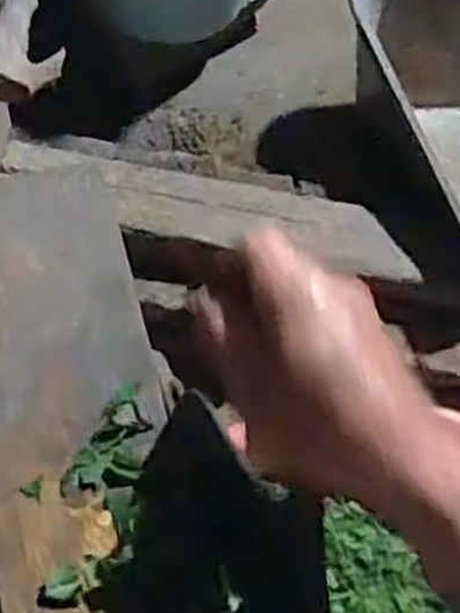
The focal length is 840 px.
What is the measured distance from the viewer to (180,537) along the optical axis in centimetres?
59.8

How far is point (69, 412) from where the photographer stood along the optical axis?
62.3cm

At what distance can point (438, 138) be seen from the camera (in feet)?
4.18

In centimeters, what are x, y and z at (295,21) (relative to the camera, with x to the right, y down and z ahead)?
(11.0, -47.2, 135.9)

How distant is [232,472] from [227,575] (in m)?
0.07

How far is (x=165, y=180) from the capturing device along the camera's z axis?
1088 mm

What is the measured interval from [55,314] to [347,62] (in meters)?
0.86

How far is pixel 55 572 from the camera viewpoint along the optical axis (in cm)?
57.2

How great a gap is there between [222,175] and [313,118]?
0.27m

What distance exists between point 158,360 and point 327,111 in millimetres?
809

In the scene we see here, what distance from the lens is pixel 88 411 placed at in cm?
62.5

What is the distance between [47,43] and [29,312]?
0.60m

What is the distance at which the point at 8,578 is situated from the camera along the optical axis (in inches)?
22.31

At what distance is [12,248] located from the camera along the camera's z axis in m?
0.68

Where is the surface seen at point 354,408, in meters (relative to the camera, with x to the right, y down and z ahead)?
(0.047, 0.038, 0.339)

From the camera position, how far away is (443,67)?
4.492ft

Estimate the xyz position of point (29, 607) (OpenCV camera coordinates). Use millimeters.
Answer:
(-129, 189, 561)
